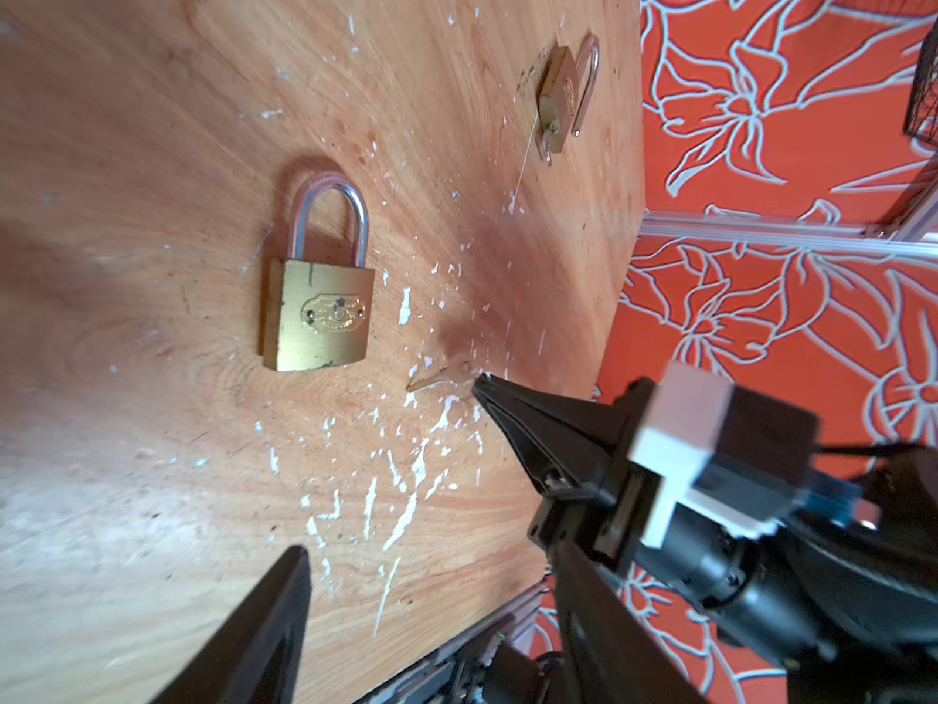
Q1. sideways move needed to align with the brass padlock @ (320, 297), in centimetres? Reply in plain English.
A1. Seen from the wrist camera, the brass padlock @ (320, 297) is offset from the fingertips by 4.0 cm left.

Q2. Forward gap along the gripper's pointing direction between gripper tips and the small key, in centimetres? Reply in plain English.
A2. The remaining forward travel before the fingers are even with the small key is 18.8 cm.

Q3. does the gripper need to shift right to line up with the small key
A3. Yes

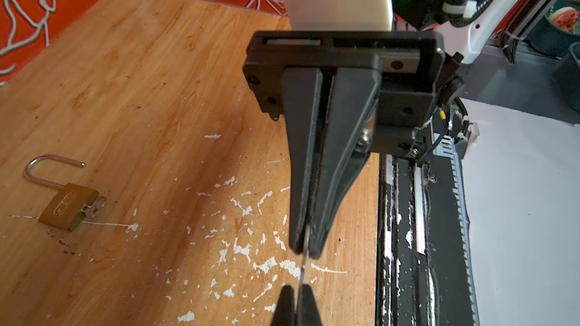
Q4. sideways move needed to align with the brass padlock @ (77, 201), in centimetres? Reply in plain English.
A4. Seen from the wrist camera, the brass padlock @ (77, 201) is offset from the fingertips by 30.2 cm left.

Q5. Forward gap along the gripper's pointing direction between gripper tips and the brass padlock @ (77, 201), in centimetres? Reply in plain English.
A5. The remaining forward travel before the fingers are even with the brass padlock @ (77, 201) is 23.4 cm.

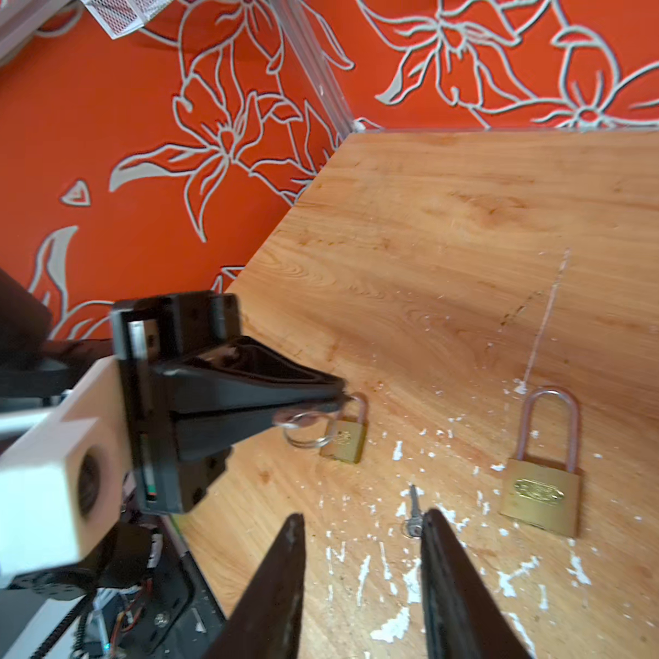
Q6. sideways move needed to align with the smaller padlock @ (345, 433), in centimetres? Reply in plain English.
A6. Seen from the wrist camera, the smaller padlock @ (345, 433) is offset from the fingertips by 1.7 cm left.

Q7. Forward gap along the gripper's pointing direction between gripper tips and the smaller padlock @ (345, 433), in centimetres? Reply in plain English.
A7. The remaining forward travel before the fingers are even with the smaller padlock @ (345, 433) is 25.4 cm.

